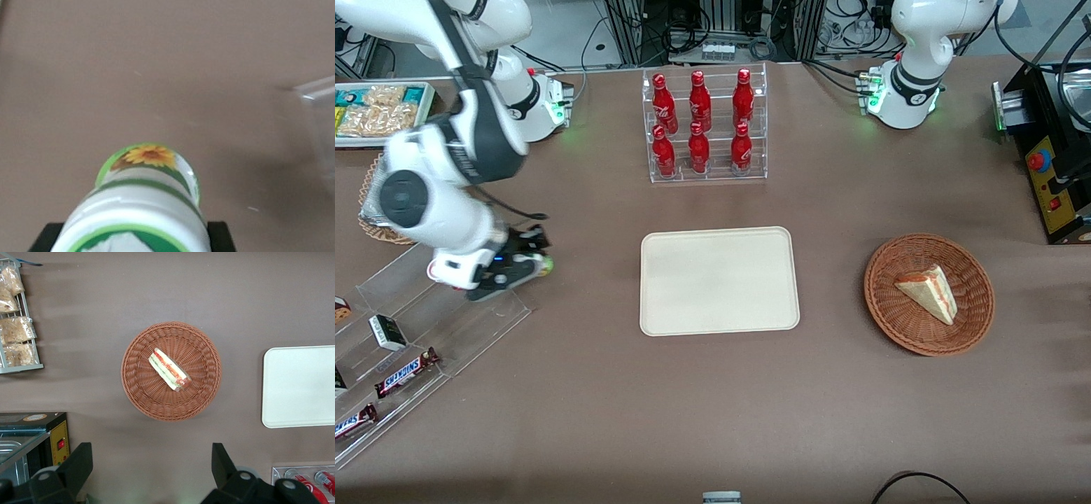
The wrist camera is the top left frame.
**Question:** As seen in the photo, which lies farther from the camera: the surface at column 184, row 228 or the surface at column 234, row 114?
**Answer:** Of the surface at column 184, row 228 and the surface at column 234, row 114, the more distant from the viewpoint is the surface at column 234, row 114.

**Question:** Looking at this photo, is the surface at column 254, row 45 or the surface at column 36, row 223 farther from where the picture was taken?
**Answer:** As for the surface at column 254, row 45 and the surface at column 36, row 223, the farther away is the surface at column 36, row 223.

**Question:** The surface at column 204, row 58: less than 60 centimetres from camera? Reply YES or NO.
**Answer:** YES

**Question:** If I'm looking through this camera, how far away is the surface at column 148, row 133?
**Answer:** The camera is separated from the surface at column 148, row 133 by 39.4 centimetres.

**Question:** I want to know how far the surface at column 48, row 120 is from the camera.
**Answer:** Looking through the camera, the surface at column 48, row 120 is about 39.5 centimetres away.

**Question:** Find the real distance, not the image one, between the surface at column 254, row 45 and the surface at column 148, row 133.
**Answer:** Measured in 3D, the distance from the surface at column 254, row 45 to the surface at column 148, row 133 is 12.7 centimetres.

**Question:** Let me check the distance from the surface at column 204, row 58 to the surface at column 48, row 120.
**Answer:** Straight-line distance, the surface at column 204, row 58 to the surface at column 48, row 120: 16.0 centimetres.

